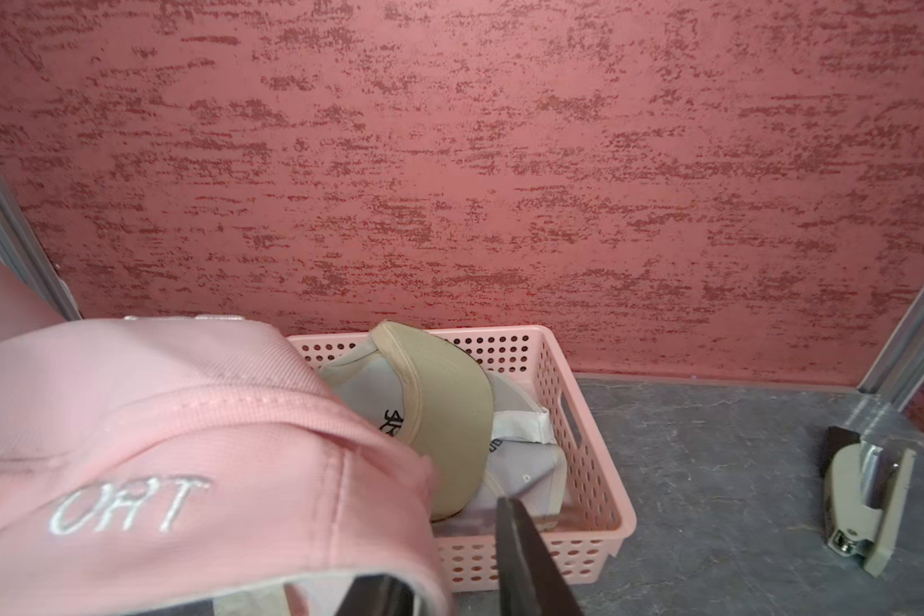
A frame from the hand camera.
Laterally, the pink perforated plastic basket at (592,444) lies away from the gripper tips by 0.123 m to the right.
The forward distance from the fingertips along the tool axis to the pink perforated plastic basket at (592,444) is 0.190 m.
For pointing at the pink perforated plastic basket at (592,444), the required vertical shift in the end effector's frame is down.
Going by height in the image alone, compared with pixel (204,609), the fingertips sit higher.
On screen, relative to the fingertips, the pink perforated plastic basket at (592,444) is higher.
